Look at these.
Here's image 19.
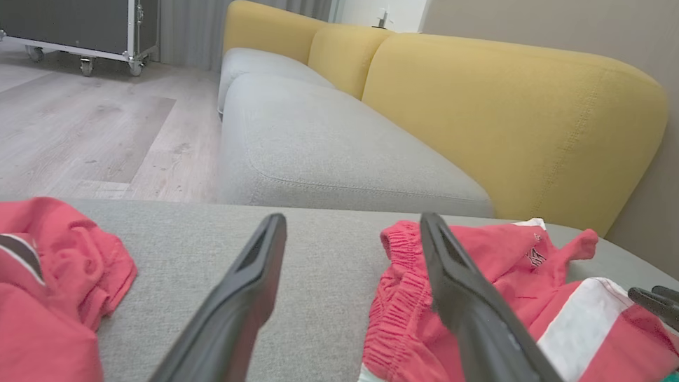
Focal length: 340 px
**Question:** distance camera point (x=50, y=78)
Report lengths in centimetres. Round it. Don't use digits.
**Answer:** one hundred eighty-eight centimetres

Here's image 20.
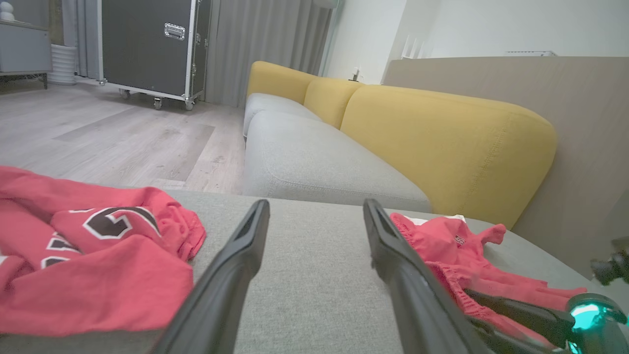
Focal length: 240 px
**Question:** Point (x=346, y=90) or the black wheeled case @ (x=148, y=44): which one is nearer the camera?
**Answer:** point (x=346, y=90)

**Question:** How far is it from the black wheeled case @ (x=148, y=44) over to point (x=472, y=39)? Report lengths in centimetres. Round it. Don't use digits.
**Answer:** two hundred forty-two centimetres

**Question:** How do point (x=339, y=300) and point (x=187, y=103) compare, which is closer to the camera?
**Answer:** point (x=339, y=300)

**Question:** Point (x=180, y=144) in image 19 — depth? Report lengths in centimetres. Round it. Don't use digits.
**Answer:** one hundred forty-six centimetres

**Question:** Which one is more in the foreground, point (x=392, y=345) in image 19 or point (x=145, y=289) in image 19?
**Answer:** point (x=392, y=345) in image 19

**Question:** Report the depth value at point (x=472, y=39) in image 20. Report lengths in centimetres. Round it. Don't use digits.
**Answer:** one hundred forty-one centimetres

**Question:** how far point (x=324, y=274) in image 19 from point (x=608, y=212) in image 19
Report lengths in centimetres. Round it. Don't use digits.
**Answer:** eighty-two centimetres

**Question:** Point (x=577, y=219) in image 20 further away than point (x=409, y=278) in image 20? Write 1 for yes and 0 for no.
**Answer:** 1

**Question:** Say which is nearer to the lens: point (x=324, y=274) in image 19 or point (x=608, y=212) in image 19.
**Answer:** point (x=324, y=274) in image 19

